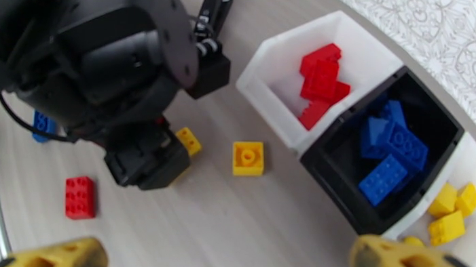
Does the yellow lego at x=248, y=153 fit in 6.8cm of space side to side?
Answer: yes
